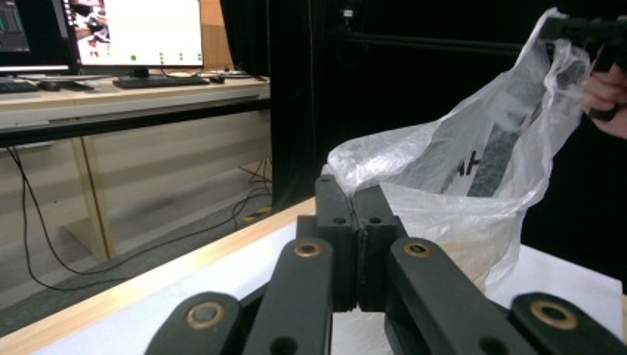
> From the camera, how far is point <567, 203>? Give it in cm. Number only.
108.7
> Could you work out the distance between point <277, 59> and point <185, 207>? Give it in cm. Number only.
110.5
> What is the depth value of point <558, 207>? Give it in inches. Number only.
43.6
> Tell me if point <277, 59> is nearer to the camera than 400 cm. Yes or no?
yes
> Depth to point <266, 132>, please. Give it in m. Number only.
2.146
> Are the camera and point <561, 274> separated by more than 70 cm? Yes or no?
no
